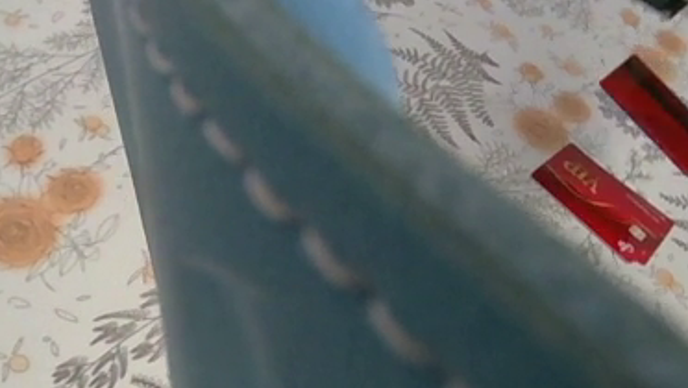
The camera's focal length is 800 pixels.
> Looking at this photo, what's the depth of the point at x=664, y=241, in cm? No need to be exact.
~56 cm
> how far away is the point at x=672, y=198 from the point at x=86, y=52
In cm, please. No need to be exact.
~41 cm
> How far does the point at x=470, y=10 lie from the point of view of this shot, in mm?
~649 mm
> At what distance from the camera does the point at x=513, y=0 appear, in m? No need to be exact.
~0.67 m
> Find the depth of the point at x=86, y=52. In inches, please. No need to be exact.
~20 in
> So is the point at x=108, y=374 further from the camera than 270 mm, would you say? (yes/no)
yes
